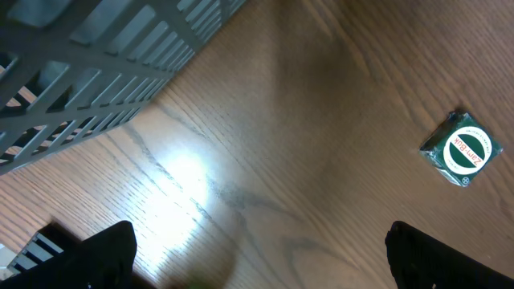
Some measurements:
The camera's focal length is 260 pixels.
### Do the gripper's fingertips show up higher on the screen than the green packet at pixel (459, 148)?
No.

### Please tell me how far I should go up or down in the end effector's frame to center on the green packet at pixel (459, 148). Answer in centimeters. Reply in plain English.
The TCP, moving up or down in the tool frame to center on the green packet at pixel (459, 148), needs to go 6.4cm down.

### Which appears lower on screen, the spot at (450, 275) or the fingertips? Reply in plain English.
In the image, the spot at (450, 275) appears lower than the fingertips.

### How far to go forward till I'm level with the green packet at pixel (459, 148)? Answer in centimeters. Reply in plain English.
Depth-wise, along the approach, the green packet at pixel (459, 148) lies in front of the fingers by 19.9cm.

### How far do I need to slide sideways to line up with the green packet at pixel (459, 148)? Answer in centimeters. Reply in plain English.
Centering the tool tip on the green packet at pixel (459, 148) calls for a sideways translation of 23.4cm right.

